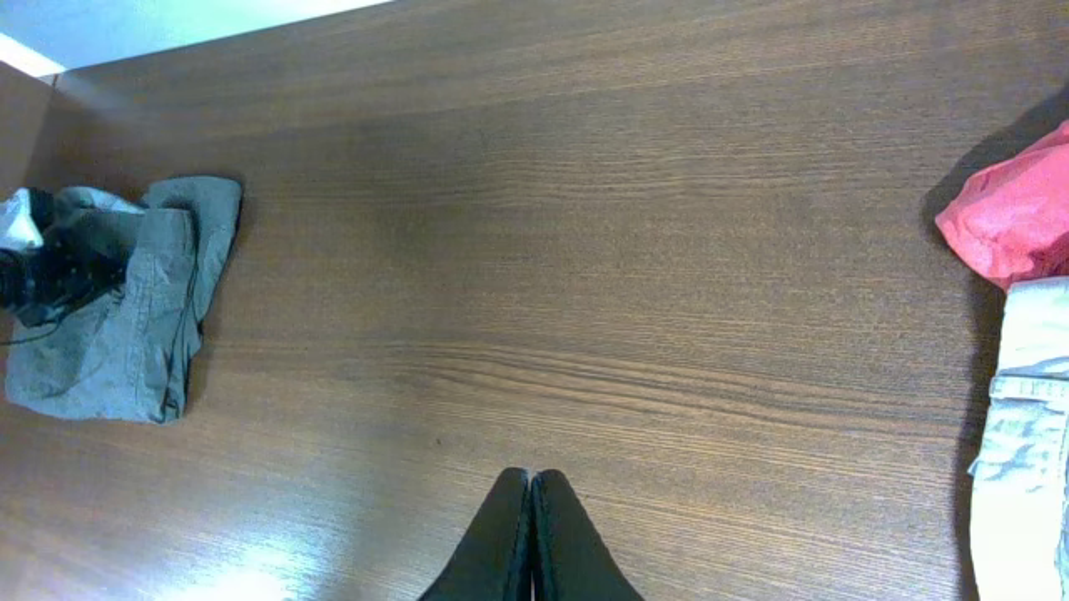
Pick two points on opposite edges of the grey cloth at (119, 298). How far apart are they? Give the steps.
True span ≈ 27.2 cm
Opposite edges: (85, 418), (153, 184)
Span in the image = √((153 - 85)² + (418 - 184)²) = 244 px
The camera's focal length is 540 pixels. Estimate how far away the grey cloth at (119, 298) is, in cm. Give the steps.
Depth = focal length × true span / span in the image = 540 × 27.2 / 244 = 60.2 cm
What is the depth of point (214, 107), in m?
0.681
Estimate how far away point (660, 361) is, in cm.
41.0
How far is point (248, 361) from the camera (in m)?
0.561
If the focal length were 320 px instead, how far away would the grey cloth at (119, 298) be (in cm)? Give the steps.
Depth = focal length × true span / span in the image = 320 × 27.2 / 244 = 35.7 cm
